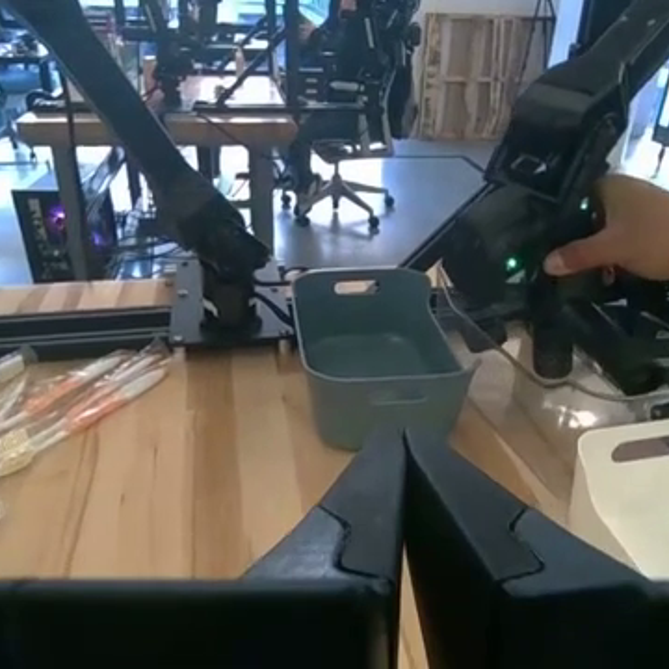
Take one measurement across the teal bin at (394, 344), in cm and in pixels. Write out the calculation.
Real size: about 14.3 cm
Opposite edges: (303, 365), (446, 343)
Apparent size = sqrt((446 - 303)^2 + (365 - 343)^2) = 145 px
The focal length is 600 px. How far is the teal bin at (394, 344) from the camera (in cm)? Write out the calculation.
Depth = focal length * real size / apparent size = 600 * 14.3 / 145 = 59.2 cm
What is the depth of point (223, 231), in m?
0.578
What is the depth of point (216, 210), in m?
0.568
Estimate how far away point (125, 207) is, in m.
2.847
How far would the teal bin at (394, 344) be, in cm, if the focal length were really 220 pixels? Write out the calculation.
Depth = focal length * real size / apparent size = 220 * 14.3 / 145 = 21.7 cm
